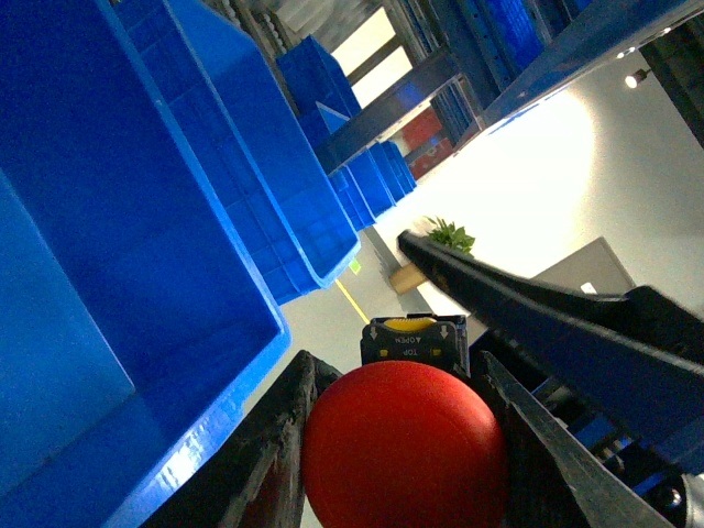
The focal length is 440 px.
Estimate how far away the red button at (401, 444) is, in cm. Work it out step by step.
Physical size ≈ 3.5 cm
Edge pixels: (304, 444), (503, 444)
Size in pixels = 503 - 304 = 199 px
Distance = focal length * physical size / size in pixels = 440 * 3.5 / 199 = 7.7 cm
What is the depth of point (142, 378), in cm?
38.1
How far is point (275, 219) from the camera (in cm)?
49.2
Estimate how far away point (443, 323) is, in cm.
10.0
